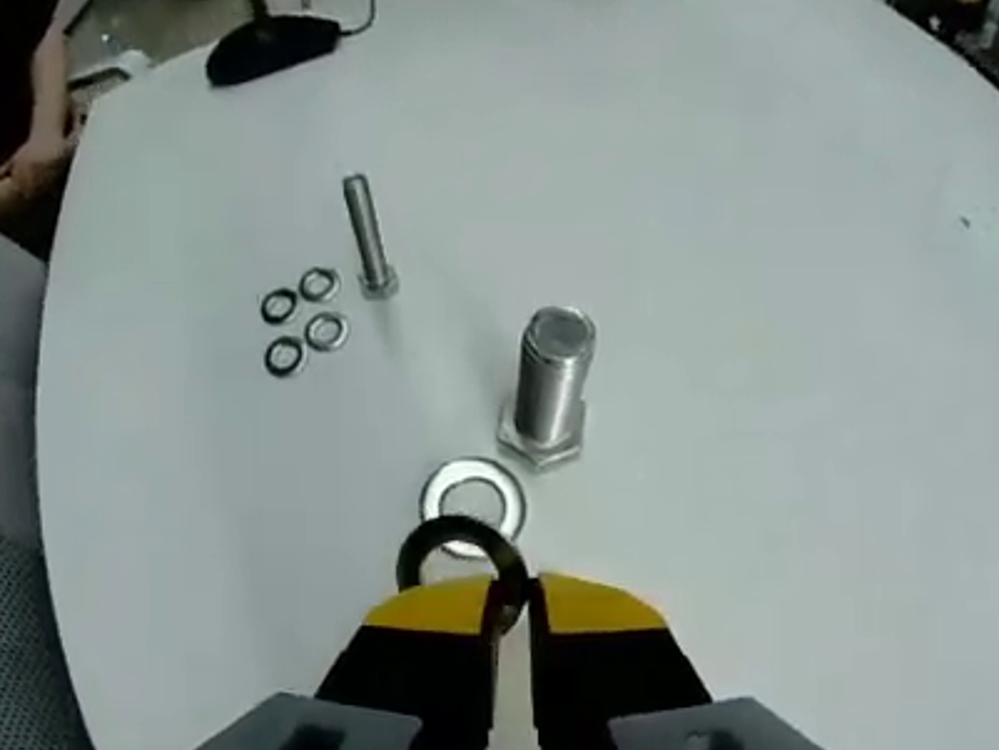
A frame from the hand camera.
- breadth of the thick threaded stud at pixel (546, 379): 19 mm.
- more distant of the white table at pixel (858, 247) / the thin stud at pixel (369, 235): The white table.
